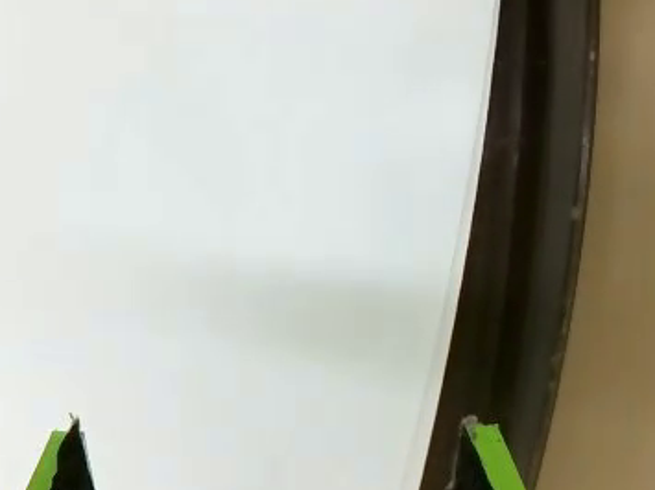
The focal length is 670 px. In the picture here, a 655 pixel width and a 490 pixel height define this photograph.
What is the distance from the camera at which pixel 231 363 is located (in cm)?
23.0

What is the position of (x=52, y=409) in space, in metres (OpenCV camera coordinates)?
(-0.117, 0.071, 0.262)

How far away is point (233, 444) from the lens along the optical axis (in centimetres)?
23.9

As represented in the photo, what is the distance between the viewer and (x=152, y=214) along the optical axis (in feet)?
0.733

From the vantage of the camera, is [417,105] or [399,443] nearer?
[417,105]

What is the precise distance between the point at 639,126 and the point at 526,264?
2.07 inches

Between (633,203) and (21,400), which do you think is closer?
(633,203)

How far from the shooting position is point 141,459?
0.835 feet

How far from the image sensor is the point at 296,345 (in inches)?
8.67

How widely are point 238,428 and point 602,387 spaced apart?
5.04 inches

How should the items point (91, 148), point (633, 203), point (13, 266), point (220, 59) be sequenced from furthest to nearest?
1. point (13, 266)
2. point (91, 148)
3. point (220, 59)
4. point (633, 203)

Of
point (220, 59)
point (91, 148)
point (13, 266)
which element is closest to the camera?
point (220, 59)

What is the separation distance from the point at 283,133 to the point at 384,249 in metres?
0.047

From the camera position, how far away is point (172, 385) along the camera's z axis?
240 millimetres

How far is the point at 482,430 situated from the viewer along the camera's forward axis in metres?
0.128

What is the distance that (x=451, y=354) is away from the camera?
0.206 metres

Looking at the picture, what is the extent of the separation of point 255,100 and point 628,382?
0.147 meters

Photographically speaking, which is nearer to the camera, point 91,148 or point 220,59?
point 220,59

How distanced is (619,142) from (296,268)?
107 mm

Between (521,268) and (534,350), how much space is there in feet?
0.081

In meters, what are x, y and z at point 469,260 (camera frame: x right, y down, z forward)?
(0.043, 0.005, 0.196)

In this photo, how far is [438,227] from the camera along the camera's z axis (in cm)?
19.7

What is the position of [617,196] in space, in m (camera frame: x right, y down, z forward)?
(0.085, -0.014, 0.183)
